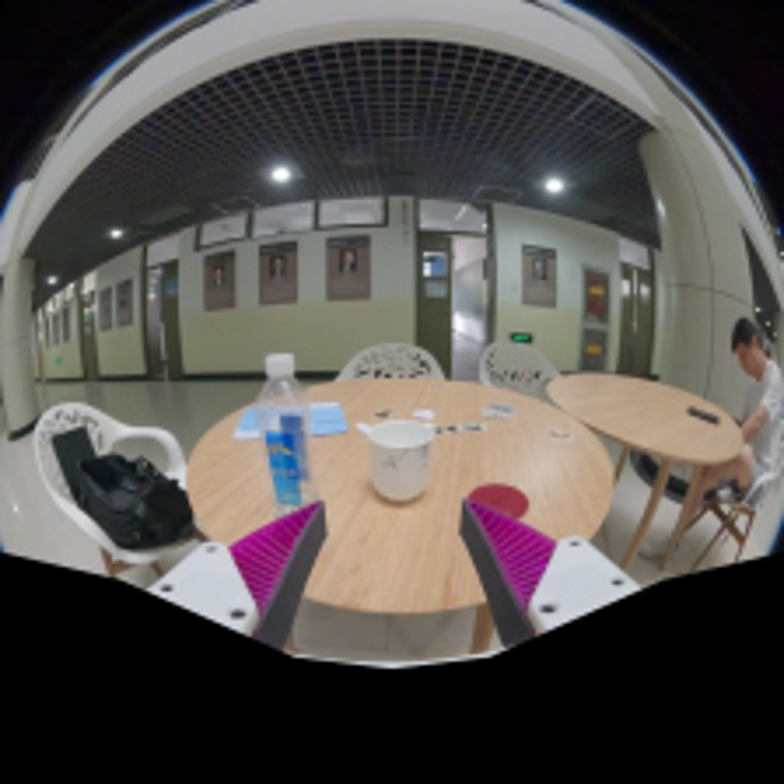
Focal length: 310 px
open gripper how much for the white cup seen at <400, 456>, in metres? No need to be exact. About 0.08 metres, judging by the image.
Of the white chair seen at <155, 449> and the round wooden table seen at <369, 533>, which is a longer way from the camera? It's the white chair.
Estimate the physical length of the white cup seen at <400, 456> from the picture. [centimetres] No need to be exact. Estimated 12 centimetres.
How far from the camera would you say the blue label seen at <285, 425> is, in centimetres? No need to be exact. The blue label seen at <285, 425> sits about 32 centimetres away.
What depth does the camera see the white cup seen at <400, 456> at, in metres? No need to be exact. I'd estimate 0.39 metres.
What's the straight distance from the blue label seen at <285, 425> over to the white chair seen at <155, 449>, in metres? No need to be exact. They're about 2.63 metres apart.
